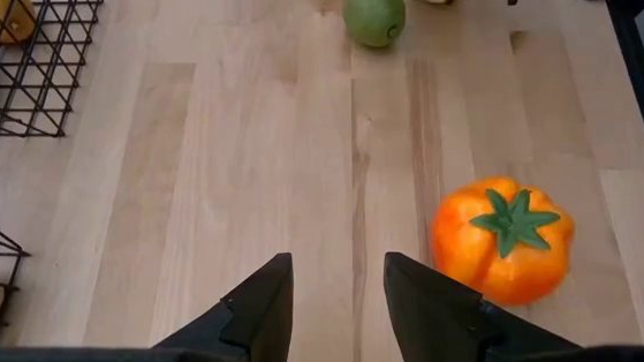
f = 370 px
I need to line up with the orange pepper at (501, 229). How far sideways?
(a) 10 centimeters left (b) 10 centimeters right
b
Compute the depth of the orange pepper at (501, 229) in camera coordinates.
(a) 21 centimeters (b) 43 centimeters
a
